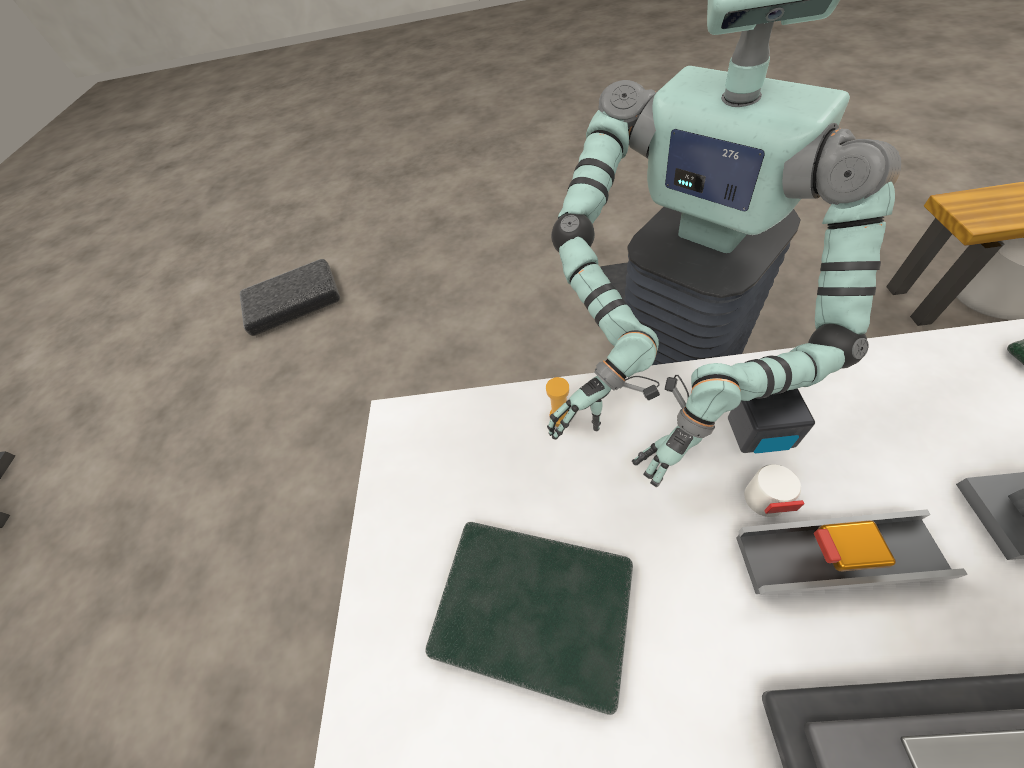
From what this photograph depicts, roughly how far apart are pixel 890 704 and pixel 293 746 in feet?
5.310

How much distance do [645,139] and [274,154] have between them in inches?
160.58

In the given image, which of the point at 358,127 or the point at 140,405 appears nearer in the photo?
the point at 140,405

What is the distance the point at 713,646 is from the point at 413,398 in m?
0.823

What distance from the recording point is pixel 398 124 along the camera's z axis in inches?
154.75

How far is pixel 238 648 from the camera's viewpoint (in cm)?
161.3

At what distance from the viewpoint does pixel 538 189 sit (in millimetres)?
3050

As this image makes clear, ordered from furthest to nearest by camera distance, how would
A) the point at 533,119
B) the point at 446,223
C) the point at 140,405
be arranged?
the point at 533,119, the point at 446,223, the point at 140,405

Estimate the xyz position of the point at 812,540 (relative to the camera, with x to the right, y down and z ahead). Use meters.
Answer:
(0.547, 0.285, 0.815)

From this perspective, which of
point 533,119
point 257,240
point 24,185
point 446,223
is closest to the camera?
point 446,223

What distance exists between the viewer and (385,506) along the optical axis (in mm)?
991

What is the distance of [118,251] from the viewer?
3.327 m

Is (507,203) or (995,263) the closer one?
(995,263)

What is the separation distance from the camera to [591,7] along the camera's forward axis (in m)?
4.989

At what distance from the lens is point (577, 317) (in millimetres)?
2321

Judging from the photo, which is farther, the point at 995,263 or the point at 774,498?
the point at 995,263

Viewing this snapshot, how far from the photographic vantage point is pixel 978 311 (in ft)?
6.581

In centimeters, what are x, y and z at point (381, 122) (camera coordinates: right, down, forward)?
(-116.7, -233.8, 400.1)

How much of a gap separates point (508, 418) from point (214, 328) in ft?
7.895

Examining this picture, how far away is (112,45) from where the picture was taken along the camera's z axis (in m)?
5.869

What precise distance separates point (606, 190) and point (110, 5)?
8.146 m

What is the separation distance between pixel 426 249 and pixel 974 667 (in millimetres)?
2796

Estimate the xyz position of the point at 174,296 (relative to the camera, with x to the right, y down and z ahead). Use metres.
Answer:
(-2.191, -0.568, 2.905)
